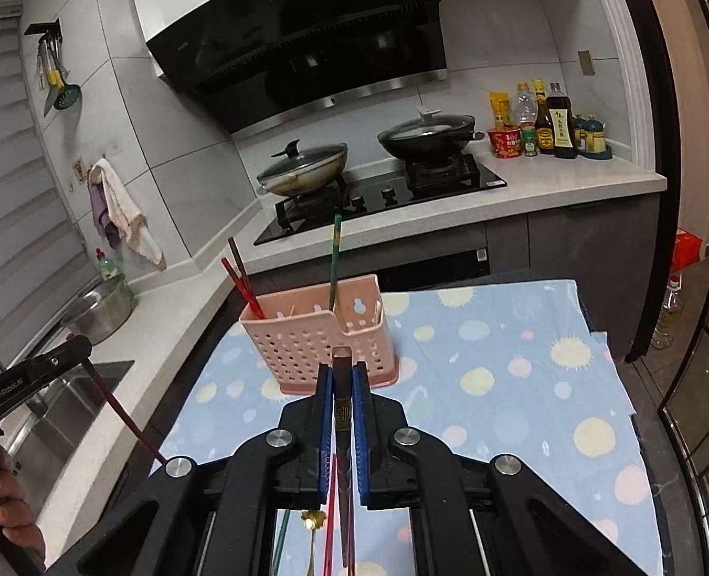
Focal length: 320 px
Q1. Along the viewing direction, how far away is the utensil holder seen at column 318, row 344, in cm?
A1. 41.1 centimetres

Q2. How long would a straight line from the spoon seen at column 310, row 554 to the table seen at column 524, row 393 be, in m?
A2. 0.317 metres

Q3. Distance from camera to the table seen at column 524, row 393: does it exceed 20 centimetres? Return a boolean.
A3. True

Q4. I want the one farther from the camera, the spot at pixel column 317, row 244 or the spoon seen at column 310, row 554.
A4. The spot at pixel column 317, row 244

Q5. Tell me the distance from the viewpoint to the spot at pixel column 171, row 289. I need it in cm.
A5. 88.7 centimetres

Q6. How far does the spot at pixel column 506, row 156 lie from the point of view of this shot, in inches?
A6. 40.2 inches

